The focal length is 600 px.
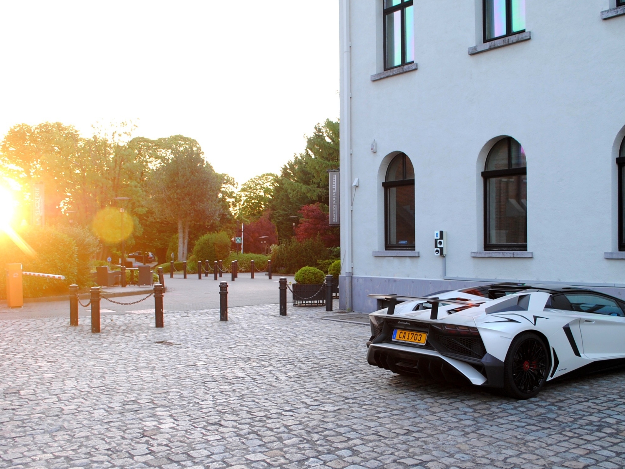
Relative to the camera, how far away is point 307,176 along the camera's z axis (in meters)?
50.0

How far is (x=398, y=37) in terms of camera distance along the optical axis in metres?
14.9

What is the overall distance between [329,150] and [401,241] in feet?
110

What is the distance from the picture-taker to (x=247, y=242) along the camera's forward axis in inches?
2414

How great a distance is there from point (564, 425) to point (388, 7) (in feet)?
39.9

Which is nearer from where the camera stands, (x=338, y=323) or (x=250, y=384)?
(x=250, y=384)

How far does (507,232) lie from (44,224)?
2040cm

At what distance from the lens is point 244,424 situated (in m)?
5.68

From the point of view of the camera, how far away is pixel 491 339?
20.0 ft

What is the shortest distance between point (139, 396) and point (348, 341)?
4578mm

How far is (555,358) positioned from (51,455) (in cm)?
514

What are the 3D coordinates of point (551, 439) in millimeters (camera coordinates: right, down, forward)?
(2024, 1736, 5014)

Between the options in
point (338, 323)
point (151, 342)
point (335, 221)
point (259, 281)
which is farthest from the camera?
point (259, 281)

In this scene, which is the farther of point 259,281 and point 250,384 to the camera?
point 259,281

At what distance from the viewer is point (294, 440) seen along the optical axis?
16.9ft

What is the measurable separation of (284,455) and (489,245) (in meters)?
8.97

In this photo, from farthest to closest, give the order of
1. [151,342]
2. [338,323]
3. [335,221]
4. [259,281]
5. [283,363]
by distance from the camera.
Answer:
[259,281] > [335,221] > [338,323] > [151,342] > [283,363]

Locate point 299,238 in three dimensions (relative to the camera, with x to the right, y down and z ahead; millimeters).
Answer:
(-890, 318, 42128)

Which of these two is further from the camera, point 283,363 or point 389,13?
point 389,13

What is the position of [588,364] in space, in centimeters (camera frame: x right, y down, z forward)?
(327, 154, 700)

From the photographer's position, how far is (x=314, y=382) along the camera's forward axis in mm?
7442

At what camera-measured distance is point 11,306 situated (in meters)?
17.8

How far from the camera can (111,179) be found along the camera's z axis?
53.0 m
